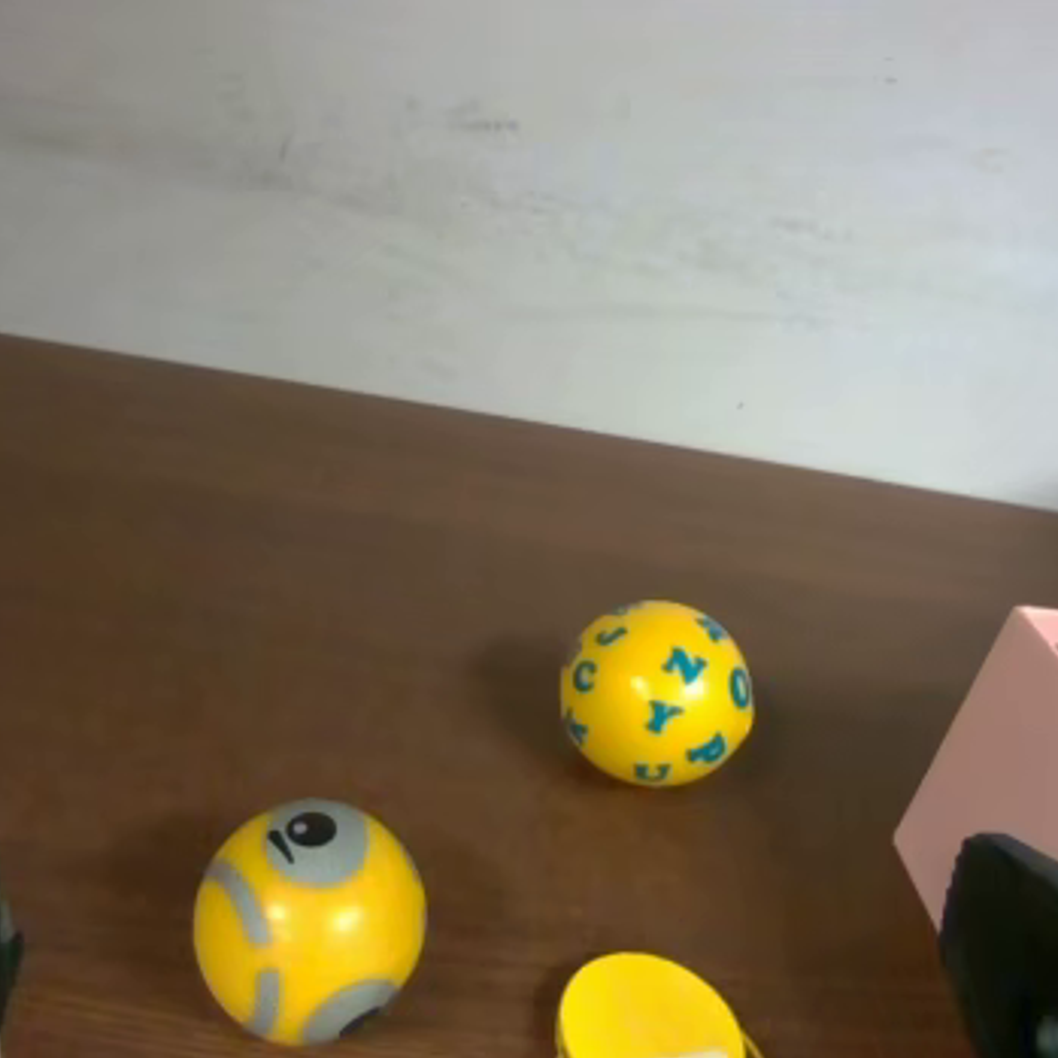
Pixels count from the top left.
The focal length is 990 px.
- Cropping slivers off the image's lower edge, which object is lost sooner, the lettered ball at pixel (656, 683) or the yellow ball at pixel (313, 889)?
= the yellow ball
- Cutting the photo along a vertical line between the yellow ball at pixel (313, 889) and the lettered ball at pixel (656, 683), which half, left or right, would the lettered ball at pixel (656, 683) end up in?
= right
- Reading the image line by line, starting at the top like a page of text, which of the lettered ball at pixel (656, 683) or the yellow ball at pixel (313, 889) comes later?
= the yellow ball
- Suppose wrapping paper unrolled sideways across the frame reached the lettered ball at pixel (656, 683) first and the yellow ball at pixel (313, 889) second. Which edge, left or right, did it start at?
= right
